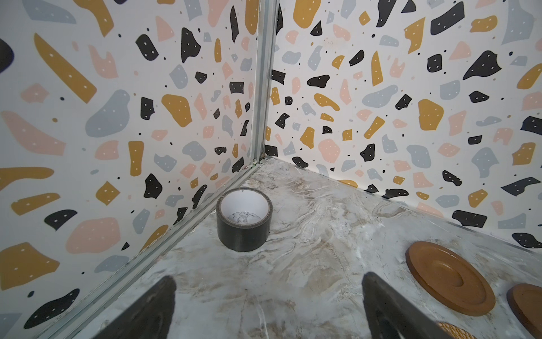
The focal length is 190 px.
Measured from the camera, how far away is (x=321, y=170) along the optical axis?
1.762 ft

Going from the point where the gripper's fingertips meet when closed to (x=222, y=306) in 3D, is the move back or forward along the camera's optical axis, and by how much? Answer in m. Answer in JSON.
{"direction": "forward", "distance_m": 0.143}

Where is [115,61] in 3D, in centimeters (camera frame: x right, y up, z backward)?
(-18.1, 13.0, -22.6)

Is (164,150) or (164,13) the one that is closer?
(164,13)

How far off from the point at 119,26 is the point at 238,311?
1.132ft

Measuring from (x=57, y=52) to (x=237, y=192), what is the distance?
0.838 ft

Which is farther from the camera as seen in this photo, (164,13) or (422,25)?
(422,25)

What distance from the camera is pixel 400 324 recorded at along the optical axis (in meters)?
0.07

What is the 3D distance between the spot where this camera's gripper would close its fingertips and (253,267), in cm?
20.1

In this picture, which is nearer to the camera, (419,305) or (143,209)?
(419,305)

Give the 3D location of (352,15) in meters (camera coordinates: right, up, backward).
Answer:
(0.165, 0.296, -0.370)

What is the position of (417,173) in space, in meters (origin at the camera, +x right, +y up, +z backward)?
(0.343, 0.011, -0.435)

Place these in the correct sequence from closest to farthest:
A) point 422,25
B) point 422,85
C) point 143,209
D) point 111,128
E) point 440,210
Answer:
point 111,128 < point 143,209 < point 422,25 < point 422,85 < point 440,210

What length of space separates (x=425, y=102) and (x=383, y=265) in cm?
30.8

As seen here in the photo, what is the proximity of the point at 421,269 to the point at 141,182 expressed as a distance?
18.02 inches

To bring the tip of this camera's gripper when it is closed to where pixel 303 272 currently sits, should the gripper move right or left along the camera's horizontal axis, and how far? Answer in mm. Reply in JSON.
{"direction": "right", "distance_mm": 54}

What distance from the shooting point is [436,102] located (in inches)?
14.54

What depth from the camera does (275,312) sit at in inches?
9.33

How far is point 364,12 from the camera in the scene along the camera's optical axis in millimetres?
360

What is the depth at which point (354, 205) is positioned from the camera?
42.3 centimetres

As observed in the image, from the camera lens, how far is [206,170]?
426 mm

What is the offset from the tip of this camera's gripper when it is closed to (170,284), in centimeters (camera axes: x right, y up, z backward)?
(-4.5, 0.5, 0.6)

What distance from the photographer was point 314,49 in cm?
42.1

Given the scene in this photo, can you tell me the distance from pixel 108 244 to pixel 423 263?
489 millimetres

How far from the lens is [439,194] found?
0.43m

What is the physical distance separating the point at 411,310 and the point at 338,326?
0.683 ft

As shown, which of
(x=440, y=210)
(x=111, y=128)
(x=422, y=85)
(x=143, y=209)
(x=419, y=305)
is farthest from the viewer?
(x=440, y=210)
